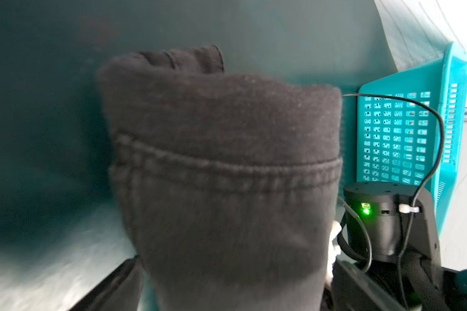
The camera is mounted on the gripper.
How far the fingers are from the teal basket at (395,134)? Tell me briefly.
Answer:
Looks like 29.9 centimetres.
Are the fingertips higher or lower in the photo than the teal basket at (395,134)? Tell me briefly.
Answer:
In the photo, the fingertips appear lower than the teal basket at (395,134).
